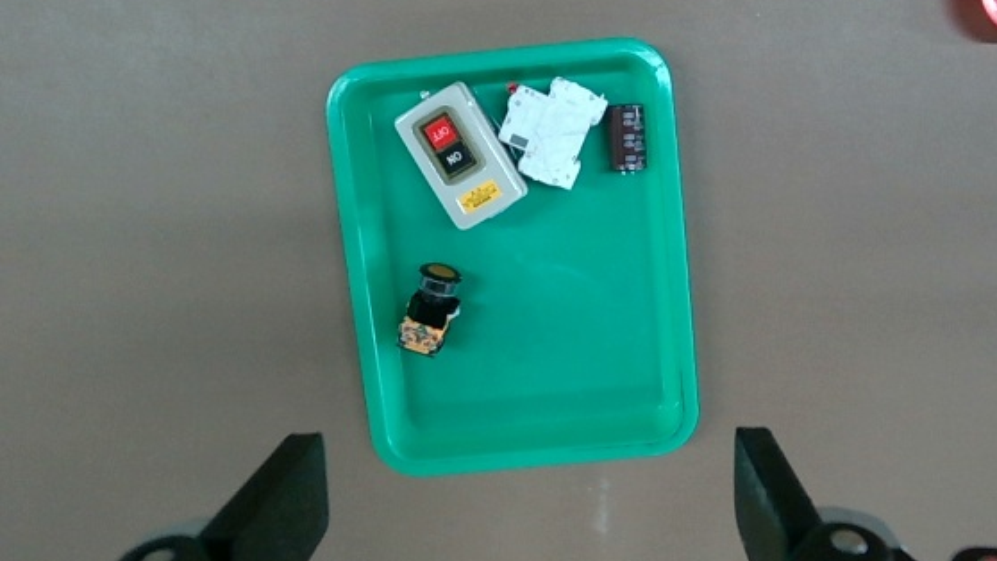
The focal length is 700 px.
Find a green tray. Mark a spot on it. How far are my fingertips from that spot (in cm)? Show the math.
Where the fingertips would meet: at (533, 442), depth ≈ 16.4 cm
Green tray: at (565, 361), depth ≈ 57.2 cm
Forward = object depth − fingertip depth = 57.2 − 16.4 = 40.8 cm
Right of the fingertips ≈ 0.1 cm
Down from the fingertips ≈ 8.7 cm
Total distance = √(forward² + right² + down²) = √(40.8² + 0.1² + 8.7²) = 41.7 cm
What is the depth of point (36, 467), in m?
0.588
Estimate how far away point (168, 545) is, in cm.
10.7
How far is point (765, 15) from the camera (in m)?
0.537
